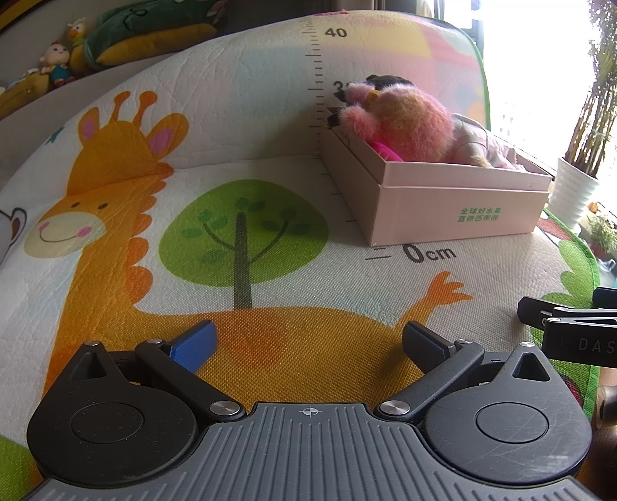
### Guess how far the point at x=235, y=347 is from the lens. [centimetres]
The point at x=235, y=347 lies at roughly 14.6 cm from the camera.

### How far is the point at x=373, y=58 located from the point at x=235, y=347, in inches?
The distance of the point at x=373, y=58 from the point at x=235, y=347 is about 15.3 in.

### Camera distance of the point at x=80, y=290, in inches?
Along the camera's viewing axis, the point at x=80, y=290 is 6.7 in out.

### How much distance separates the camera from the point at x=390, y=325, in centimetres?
Looking through the camera, the point at x=390, y=325 is about 16.0 cm away.

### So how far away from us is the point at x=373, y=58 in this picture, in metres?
The camera is separated from the point at x=373, y=58 by 0.323 m.

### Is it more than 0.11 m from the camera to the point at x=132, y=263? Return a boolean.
True

